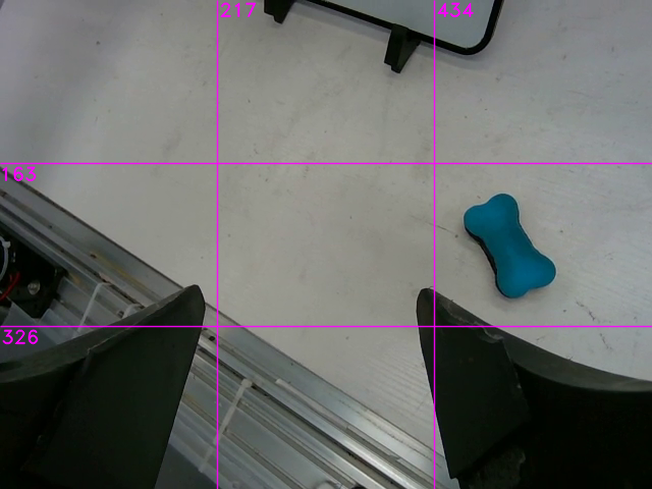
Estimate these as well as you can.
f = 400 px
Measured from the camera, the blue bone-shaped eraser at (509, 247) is 0.279 m away.
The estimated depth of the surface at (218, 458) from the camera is 0.367 m.
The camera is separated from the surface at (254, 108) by 0.404 m.
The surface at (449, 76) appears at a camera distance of 0.333 m.
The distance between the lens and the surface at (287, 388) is 0.351 m.
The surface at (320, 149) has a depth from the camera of 0.370 m.
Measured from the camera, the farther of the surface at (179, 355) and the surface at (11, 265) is the surface at (11, 265).
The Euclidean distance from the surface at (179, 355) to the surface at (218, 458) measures 0.294 m.
